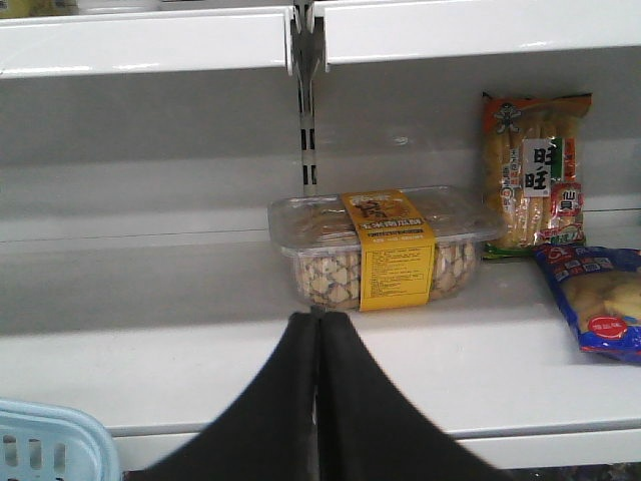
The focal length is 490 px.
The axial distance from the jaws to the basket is 16.1 cm.
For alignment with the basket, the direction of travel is left.
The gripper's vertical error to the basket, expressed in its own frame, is 18.7 cm down.
